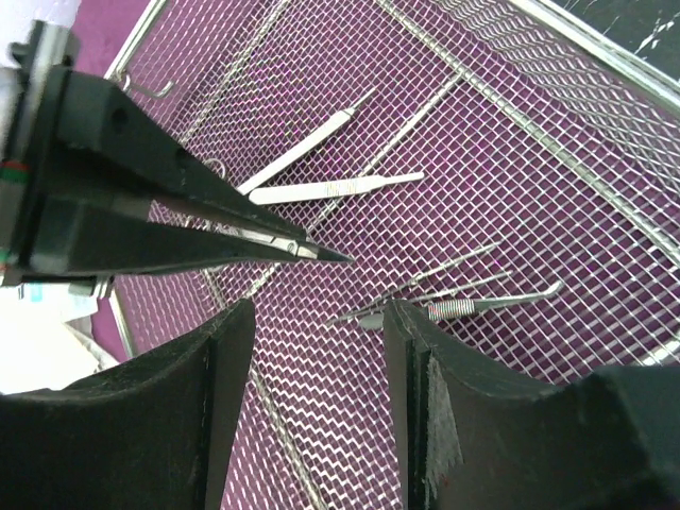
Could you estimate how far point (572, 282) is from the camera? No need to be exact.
7 in
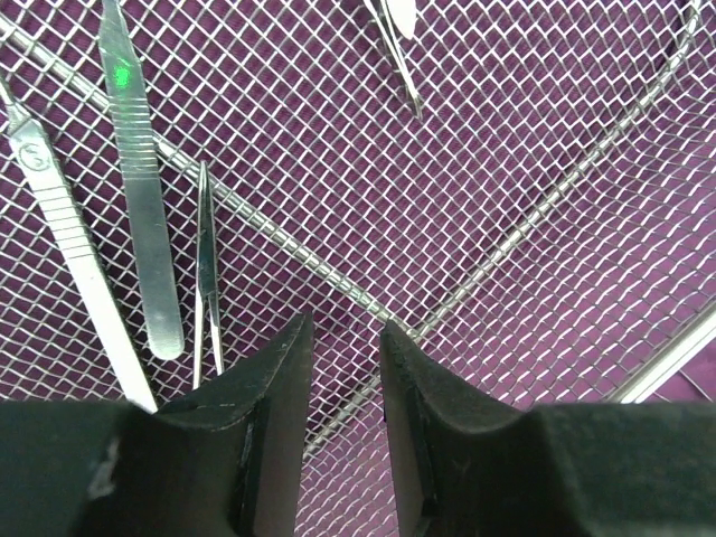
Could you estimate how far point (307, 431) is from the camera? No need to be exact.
7 in
